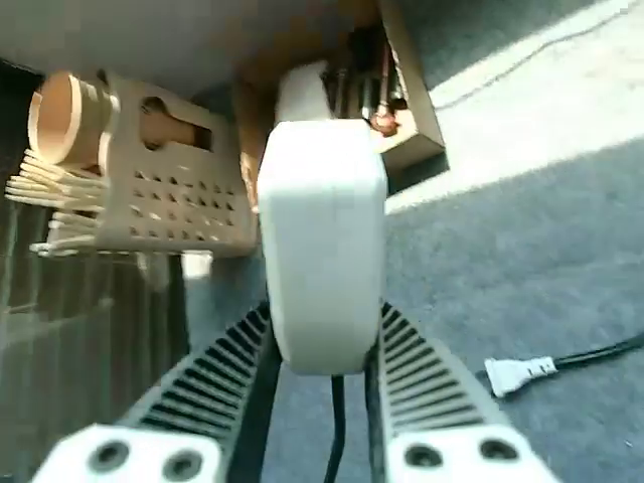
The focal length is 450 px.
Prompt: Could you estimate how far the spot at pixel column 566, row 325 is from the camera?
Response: The spot at pixel column 566, row 325 sits about 27.9 centimeters away.

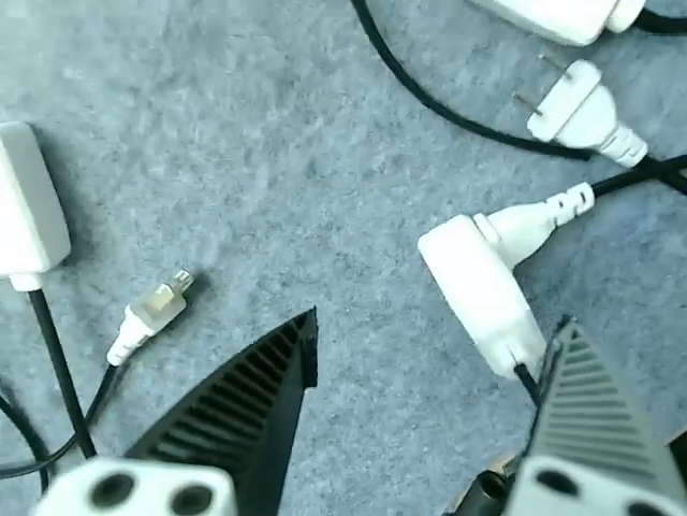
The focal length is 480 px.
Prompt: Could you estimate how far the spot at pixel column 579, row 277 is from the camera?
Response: The spot at pixel column 579, row 277 sits about 18.9 centimeters away.

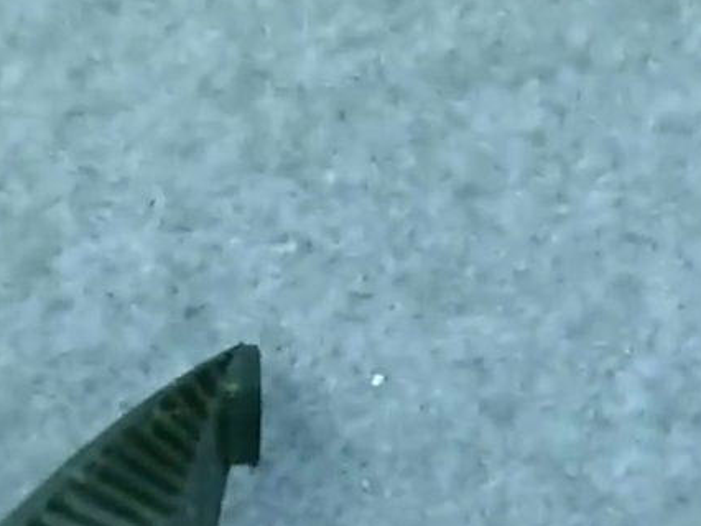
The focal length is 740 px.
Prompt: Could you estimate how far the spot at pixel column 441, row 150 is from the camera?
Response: The spot at pixel column 441, row 150 sits about 12.5 centimeters away.

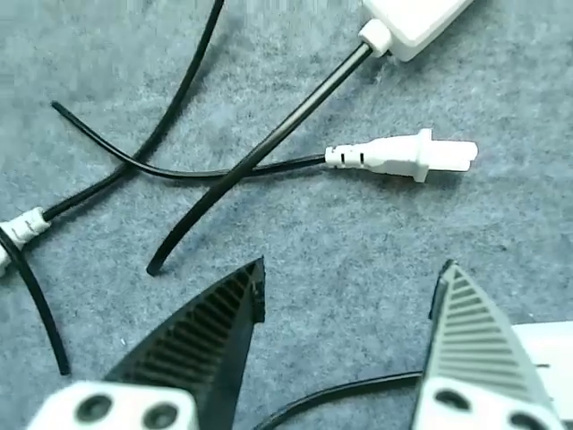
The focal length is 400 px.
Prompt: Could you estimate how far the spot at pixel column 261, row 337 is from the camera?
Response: The spot at pixel column 261, row 337 sits about 17.4 centimeters away.

